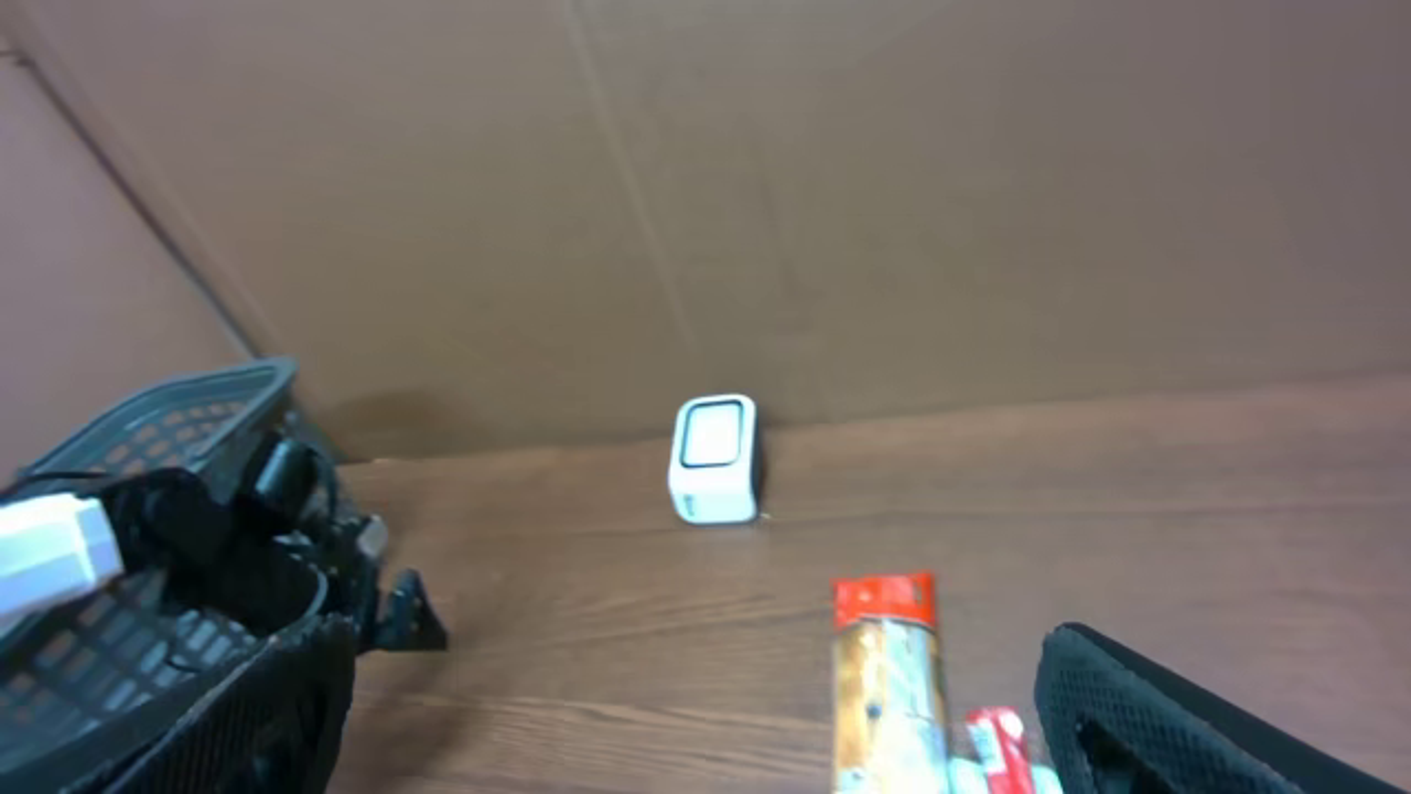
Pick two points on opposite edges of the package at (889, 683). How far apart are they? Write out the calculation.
Actual size ≈ 7.6 cm
Edges: (836, 683), (938, 683)
Size in the image = 938 - 836 = 102 px
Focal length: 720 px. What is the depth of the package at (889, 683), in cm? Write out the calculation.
Distance = focal length × actual size / size in the image = 720 × 7.6 / 102 = 53.6 cm
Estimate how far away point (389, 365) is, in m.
1.020
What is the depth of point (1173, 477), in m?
0.648
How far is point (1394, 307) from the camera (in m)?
0.624
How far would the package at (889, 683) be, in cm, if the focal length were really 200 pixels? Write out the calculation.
Distance = focal length × actual size / size in the image = 200 × 7.6 / 102 = 14.9 cm
